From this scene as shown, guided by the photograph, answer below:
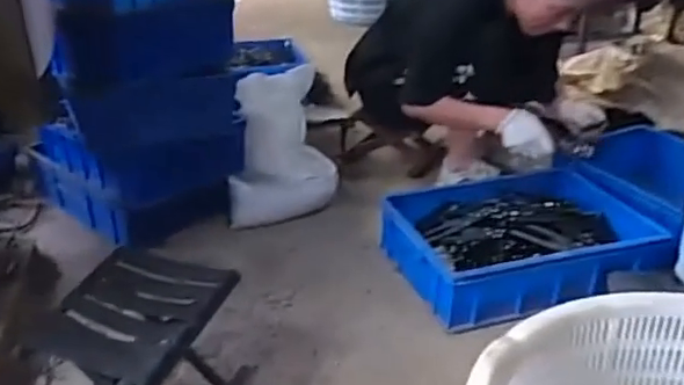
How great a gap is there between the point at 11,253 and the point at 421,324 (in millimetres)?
892

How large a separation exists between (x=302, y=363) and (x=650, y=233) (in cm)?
81.1

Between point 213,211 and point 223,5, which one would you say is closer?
point 223,5

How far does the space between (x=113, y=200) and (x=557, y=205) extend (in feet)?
3.461

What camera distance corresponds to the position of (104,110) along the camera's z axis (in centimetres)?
144.3

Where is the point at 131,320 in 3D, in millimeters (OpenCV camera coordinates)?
(-383, 233, 1153)

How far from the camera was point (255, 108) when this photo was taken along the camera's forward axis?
67.46 inches

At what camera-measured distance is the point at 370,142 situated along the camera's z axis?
216.1cm

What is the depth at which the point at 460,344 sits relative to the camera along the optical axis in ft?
4.445

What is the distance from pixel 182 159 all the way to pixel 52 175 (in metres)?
0.436

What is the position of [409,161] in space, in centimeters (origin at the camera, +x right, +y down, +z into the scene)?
(20.8, -9.7, 208.8)

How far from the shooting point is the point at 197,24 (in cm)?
142.9

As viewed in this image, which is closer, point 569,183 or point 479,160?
point 569,183

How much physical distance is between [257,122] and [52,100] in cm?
50.6

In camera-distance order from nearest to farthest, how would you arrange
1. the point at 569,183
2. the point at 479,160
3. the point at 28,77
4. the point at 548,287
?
the point at 28,77
the point at 548,287
the point at 569,183
the point at 479,160

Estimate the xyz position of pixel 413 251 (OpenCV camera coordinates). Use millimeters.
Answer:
(150, 126, 1435)

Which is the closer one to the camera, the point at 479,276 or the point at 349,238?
the point at 479,276

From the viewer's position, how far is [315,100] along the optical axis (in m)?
2.580

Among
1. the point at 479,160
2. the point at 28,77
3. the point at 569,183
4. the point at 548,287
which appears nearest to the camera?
the point at 28,77

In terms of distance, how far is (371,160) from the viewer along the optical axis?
2.098m

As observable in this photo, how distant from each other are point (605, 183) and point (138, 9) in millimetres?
1160

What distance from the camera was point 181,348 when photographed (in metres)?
0.968

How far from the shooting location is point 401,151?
2067 mm
